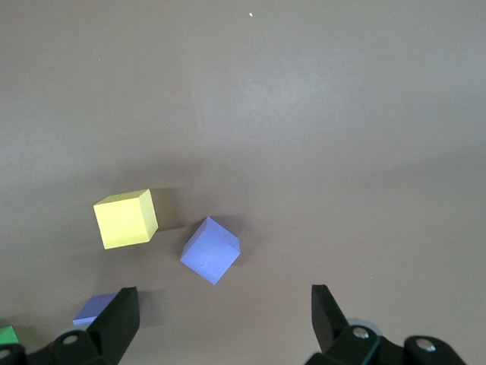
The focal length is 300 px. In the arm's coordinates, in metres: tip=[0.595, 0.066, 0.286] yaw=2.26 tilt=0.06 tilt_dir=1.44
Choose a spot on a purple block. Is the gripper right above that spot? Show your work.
Purple block: pixel (211, 250)
Going straight down, the gripper lands at: (227, 192)
Offset right in the image ≈ -0.023 m
Offset up in the image ≈ -0.069 m
Image right, in the arm's axes = (cos(yaw), sin(yaw)) = (cos(2.26), sin(2.26)) = (-0.636, 0.772)
Image up, in the arm's axes = (-sin(yaw), cos(yaw)) = (-0.772, -0.636)
Move = offset right · image right + offset up · image up = -0.023 · (-0.636, 0.772) + (-0.069) · (-0.772, -0.636) = (0.068, 0.026) m
Target = tip + move = (0.595, 0.066) + (0.068, 0.026) = (0.663, 0.092) m
Distance to move = √(0.068² + 0.026²) = 0.073 m
Lined up (within 0.02 m)? 0.073 ≥ 0.02, so no
